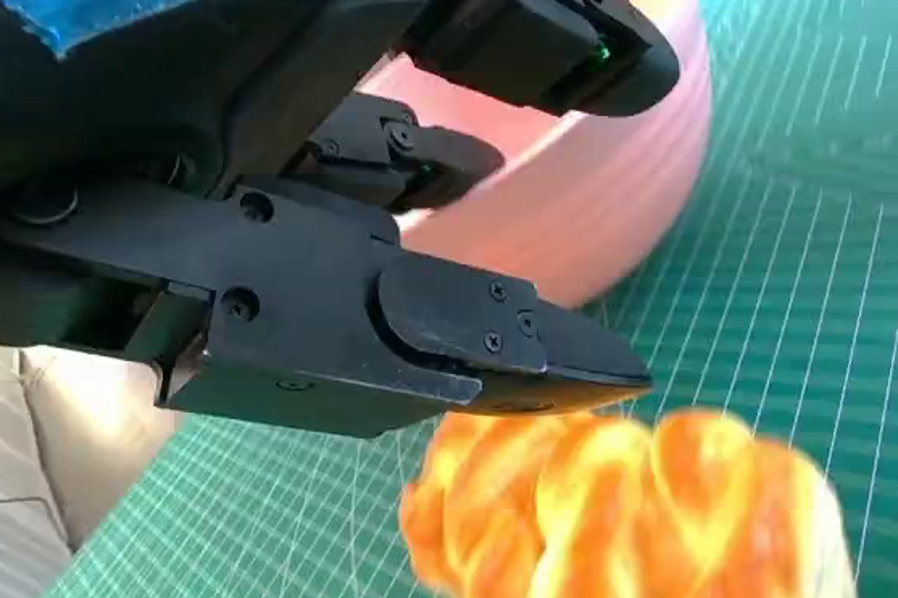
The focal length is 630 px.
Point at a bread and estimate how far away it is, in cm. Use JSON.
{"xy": [618, 518], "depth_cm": 13.8}
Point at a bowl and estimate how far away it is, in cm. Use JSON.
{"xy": [618, 178], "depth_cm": 18.2}
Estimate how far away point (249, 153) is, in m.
0.076
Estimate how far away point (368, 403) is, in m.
0.080
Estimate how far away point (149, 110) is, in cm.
6.2
